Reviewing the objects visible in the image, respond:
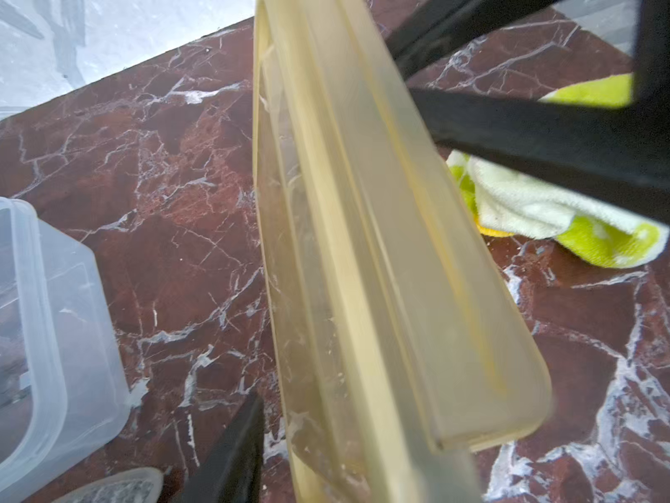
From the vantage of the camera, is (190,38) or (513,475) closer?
(513,475)

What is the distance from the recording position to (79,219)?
0.268 meters

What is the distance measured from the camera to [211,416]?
19.7 cm

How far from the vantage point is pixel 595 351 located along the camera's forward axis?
0.199m

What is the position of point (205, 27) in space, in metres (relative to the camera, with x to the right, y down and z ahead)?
(-0.181, -0.292, 0.388)

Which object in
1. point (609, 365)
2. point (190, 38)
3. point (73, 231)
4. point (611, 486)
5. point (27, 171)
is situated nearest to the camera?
point (611, 486)

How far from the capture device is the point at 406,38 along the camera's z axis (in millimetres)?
72

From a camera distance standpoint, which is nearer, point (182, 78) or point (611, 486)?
point (611, 486)

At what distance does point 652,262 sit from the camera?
220 mm

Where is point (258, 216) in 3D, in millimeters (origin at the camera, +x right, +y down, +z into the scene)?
(-69, -30, 254)

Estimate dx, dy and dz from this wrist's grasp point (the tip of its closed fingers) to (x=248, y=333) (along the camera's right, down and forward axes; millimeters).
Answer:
(-66, 9, 122)

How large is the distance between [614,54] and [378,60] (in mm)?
411

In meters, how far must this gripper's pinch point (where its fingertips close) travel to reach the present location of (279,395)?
0.119

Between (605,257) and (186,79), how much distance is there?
44.6 cm

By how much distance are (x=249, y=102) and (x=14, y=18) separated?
10.73 inches

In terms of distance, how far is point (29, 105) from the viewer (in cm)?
35.6

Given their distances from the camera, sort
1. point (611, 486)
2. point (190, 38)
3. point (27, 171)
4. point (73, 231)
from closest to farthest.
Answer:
point (611, 486)
point (73, 231)
point (27, 171)
point (190, 38)

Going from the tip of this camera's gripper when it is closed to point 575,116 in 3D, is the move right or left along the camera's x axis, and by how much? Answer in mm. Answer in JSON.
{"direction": "right", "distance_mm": 44}

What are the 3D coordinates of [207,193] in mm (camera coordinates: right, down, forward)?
(-124, -53, 272)

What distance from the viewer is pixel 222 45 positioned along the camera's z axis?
361 mm

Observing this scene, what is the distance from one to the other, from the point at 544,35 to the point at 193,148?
42.1 cm

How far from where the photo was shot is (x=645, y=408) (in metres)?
0.185

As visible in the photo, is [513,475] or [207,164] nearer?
[513,475]

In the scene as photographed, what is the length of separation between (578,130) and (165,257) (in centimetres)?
27.7

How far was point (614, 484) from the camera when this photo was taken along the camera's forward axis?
17.0 cm

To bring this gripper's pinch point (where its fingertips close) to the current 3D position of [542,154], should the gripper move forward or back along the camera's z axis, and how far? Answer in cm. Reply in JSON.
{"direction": "back", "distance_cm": 4.4}

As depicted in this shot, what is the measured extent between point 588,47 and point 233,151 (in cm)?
40.9
